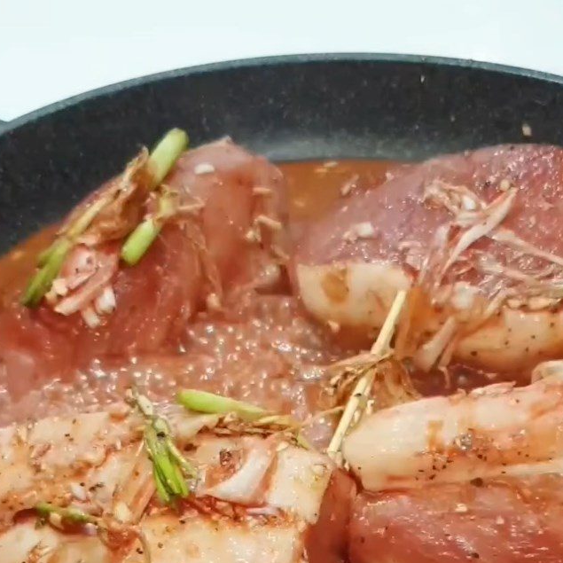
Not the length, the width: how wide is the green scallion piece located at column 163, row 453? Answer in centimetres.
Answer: 1.0 centimetres wide.
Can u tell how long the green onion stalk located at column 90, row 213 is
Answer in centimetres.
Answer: It measures roughly 8.8 centimetres.
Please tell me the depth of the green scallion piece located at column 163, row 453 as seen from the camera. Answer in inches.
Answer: It's 17.4 inches away.
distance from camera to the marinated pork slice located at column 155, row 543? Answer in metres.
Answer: 0.431 metres from the camera.
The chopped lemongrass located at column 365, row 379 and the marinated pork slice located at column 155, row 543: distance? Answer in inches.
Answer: About 4.2 inches apart.
